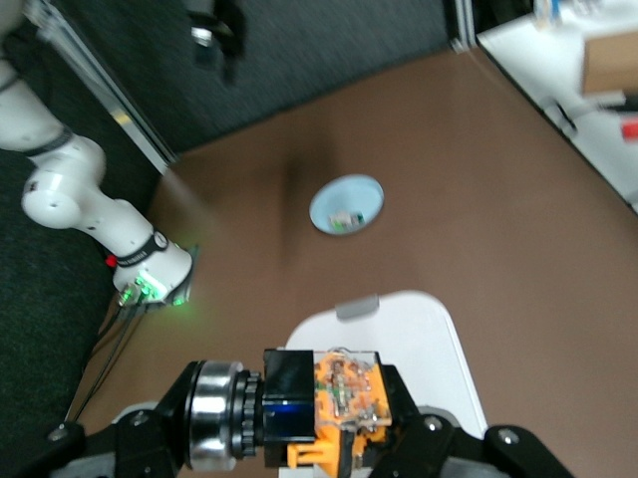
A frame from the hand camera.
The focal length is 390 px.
What's farther from the viewpoint: the point at (150, 368) or the point at (307, 95)? Reply in plain English.
Answer: I'd go with the point at (307, 95).
What's farther from the viewpoint: the point at (74, 99) or the point at (150, 164)? Reply in plain English.
Answer: I'd go with the point at (150, 164).
What's farther from the viewpoint: the point at (252, 74) or the point at (463, 105)? Reply in plain English.
Answer: I'd go with the point at (252, 74).
Please determine how far apart the point at (150, 368) and the point at (456, 58) are. Reply in plain English.
Answer: Looks like 1.27 m.
What's the camera depth reading for the point at (456, 58)? Reply in plain English.
Answer: The point at (456, 58) sits about 1.25 m away.
